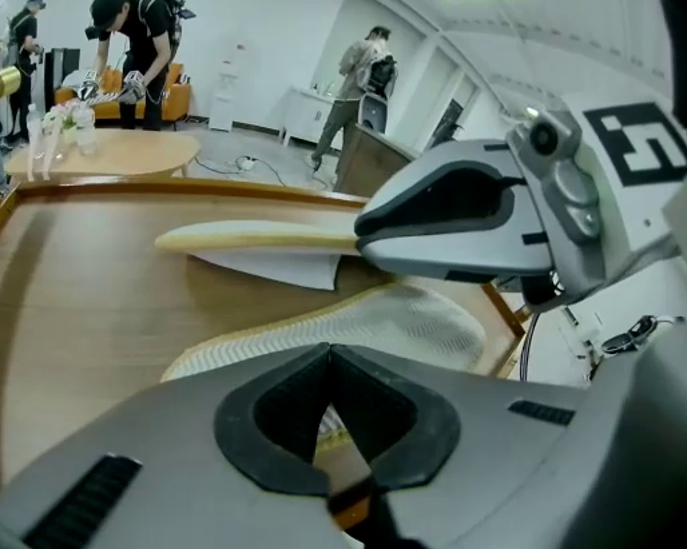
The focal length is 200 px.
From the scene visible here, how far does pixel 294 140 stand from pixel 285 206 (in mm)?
3012

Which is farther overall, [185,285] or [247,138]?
[247,138]

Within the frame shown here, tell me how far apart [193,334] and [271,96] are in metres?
3.153

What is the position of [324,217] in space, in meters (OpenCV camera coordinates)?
(-0.024, -0.073, 0.248)

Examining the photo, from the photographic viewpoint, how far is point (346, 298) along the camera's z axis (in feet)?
0.609

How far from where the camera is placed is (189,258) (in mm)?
138

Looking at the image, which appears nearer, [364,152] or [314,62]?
[364,152]

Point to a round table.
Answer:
(114, 150)

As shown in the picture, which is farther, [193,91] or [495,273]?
[193,91]

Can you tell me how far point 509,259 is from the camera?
0.274ft

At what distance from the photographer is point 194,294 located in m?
0.126

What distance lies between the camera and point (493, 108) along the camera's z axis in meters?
3.039

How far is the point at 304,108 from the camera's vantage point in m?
1.979

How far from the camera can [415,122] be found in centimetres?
315.3

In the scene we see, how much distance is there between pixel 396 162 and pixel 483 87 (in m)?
4.824

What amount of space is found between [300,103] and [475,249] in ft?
9.183

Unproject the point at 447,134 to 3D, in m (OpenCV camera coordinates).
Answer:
(0.443, -0.565, 0.675)

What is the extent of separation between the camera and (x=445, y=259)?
97 millimetres
